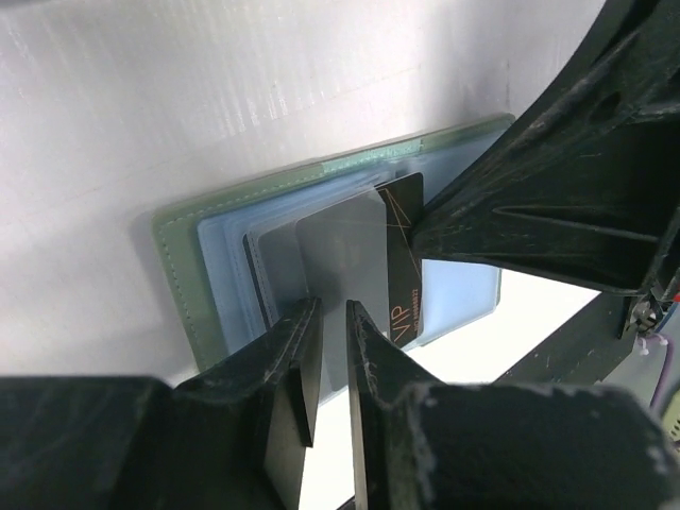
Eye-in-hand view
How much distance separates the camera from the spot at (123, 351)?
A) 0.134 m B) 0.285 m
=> A) 0.134 m
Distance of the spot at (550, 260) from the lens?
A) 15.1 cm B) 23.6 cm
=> A) 15.1 cm
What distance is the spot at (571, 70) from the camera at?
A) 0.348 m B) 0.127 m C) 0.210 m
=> B) 0.127 m
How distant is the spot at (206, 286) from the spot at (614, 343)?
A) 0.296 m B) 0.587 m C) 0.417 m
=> C) 0.417 m
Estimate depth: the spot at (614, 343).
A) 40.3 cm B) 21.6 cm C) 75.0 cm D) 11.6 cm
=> A) 40.3 cm
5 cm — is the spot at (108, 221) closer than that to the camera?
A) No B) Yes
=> A) No
